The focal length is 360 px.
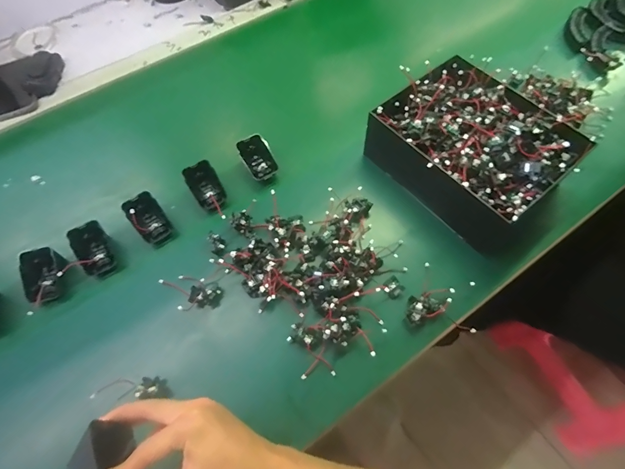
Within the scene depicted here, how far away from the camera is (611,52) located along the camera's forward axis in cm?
64.2

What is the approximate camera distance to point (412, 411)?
3.423 ft

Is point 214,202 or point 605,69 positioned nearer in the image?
point 214,202

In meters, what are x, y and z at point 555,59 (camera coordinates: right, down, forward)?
(0.441, -0.318, 0.660)

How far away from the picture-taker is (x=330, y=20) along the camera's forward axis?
74.8 centimetres

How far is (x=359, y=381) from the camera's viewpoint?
0.422 metres

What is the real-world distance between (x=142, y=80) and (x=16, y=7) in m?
0.399

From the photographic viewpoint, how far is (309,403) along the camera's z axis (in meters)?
0.415

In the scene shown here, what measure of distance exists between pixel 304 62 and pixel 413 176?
0.346 meters

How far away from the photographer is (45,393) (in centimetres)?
45.5

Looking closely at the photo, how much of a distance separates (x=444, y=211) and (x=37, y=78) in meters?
0.759

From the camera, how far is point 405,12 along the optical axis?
0.770 m

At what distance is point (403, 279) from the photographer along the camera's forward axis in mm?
473

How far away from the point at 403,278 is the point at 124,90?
1.948 feet

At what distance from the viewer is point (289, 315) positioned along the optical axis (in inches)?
17.88

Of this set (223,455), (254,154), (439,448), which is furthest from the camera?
(439,448)

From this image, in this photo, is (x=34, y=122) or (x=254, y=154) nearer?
(x=254, y=154)

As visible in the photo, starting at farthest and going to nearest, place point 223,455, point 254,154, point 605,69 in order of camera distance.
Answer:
point 605,69 > point 254,154 > point 223,455

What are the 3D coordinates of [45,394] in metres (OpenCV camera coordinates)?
(-0.333, 0.199, 0.454)

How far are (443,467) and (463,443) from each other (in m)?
0.082

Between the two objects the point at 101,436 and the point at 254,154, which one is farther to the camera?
the point at 254,154

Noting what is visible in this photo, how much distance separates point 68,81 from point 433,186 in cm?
70.6

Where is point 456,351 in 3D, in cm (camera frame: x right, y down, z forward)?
(41.4, 33.6, 104.2)
